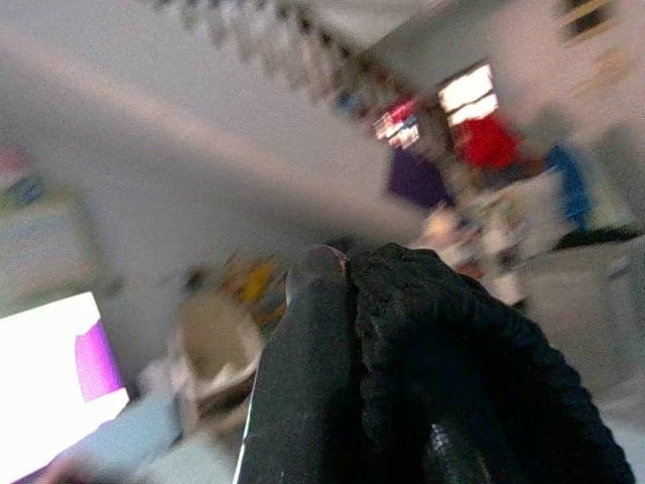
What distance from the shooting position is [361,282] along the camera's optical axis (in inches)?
2.74

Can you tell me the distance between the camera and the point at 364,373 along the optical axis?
2.37 inches

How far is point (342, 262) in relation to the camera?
79mm

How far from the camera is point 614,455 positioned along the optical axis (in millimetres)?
65

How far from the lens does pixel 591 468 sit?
0.064m

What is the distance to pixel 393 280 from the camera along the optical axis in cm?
6.7

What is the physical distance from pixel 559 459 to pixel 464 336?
2.5 centimetres

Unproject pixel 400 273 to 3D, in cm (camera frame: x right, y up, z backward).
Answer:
(1.2, -0.6, -6.9)

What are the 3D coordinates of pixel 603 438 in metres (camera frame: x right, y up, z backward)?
(0.044, -0.031, -0.065)

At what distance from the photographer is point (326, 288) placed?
71mm

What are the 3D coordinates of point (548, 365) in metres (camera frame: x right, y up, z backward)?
(0.036, -0.020, -0.066)

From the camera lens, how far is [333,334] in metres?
0.063

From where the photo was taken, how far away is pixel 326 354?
2.39 inches
